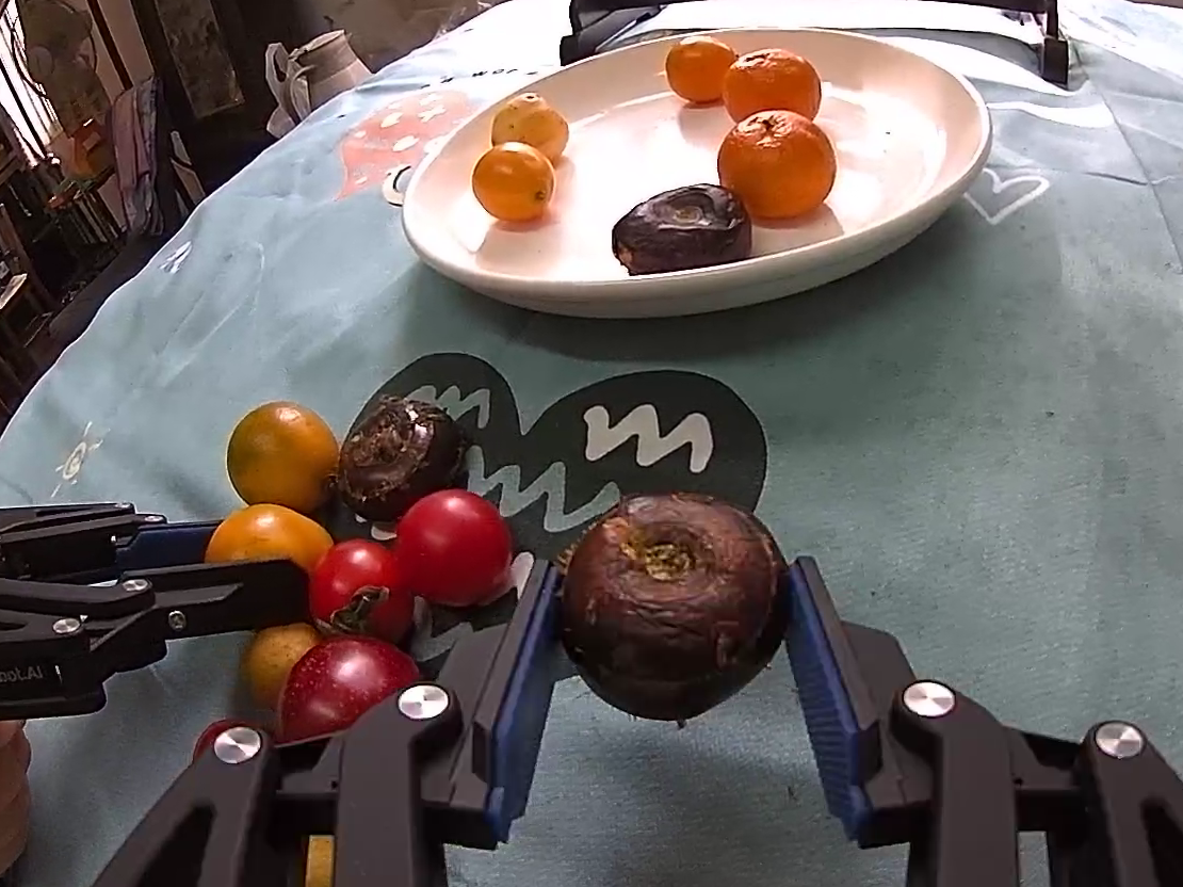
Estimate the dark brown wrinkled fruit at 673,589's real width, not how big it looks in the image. Roughly 38 mm.
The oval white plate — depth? About 268 mm.
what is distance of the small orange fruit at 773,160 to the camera 219 mm, roughly.
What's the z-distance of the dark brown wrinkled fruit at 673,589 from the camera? Approximately 105 mm.
